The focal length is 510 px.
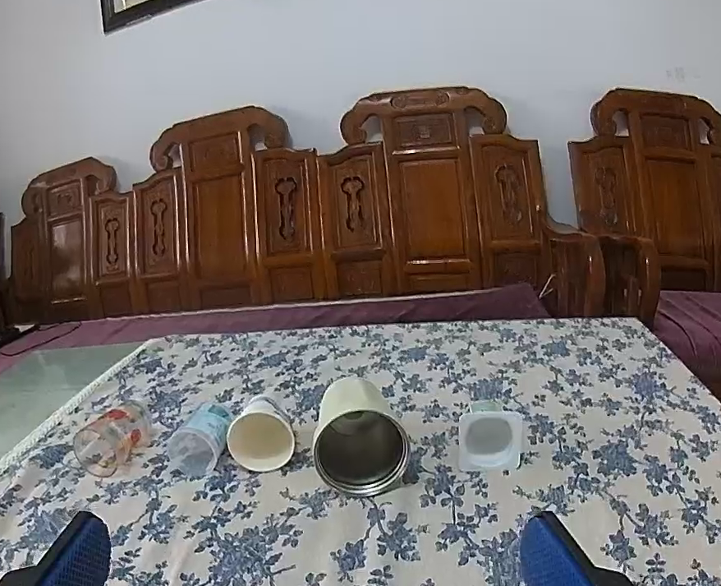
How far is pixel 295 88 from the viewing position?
1620mm

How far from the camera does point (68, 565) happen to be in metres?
0.078

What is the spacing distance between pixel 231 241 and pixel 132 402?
1137mm

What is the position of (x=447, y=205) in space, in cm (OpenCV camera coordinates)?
(26.9, -27.4, 154.7)

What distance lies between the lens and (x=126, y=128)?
1.741 m

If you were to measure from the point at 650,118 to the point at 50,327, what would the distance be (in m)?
2.301

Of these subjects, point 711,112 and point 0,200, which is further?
point 0,200

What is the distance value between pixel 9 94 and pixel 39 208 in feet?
1.991

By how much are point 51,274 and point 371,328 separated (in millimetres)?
1599

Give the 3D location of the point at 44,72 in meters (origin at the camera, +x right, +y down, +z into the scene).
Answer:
(-1.304, -1.017, 1.726)

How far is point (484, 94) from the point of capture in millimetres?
1485

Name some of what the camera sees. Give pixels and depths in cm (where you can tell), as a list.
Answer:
- clear flowered glass [112, 449]
- white paper cup [260, 440]: 51.5 cm
- pale blue cup [200, 442]: 50.4 cm
- small pale green square cup [489, 438]: 47.7 cm

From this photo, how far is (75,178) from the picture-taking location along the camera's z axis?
5.834 ft

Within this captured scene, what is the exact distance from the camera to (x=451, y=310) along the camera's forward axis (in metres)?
1.345

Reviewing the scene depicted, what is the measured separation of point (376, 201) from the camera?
158.9 centimetres

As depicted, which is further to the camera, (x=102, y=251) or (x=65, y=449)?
(x=102, y=251)

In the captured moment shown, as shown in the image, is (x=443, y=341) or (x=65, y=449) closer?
(x=65, y=449)

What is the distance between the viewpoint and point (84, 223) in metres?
1.792
